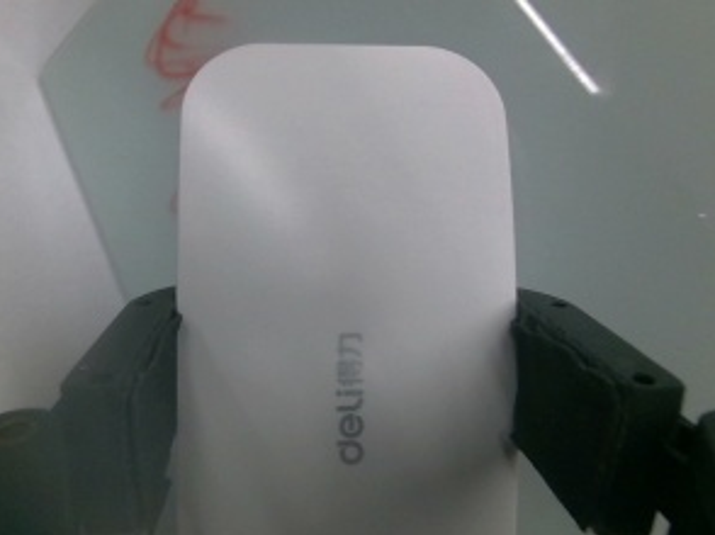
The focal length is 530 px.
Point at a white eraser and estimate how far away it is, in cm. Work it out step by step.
Pixel: (344, 458)
Edges: (183, 314), (511, 314)
Size in the image = 511 − 183 = 328 px
Real size ≈ 5.0 cm
Distance = focal length × real size ÷ size in the image = 530 × 5.0 ÷ 328 = 8.1 cm
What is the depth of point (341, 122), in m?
0.09
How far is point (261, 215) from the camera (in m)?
0.08
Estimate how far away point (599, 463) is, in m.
0.06
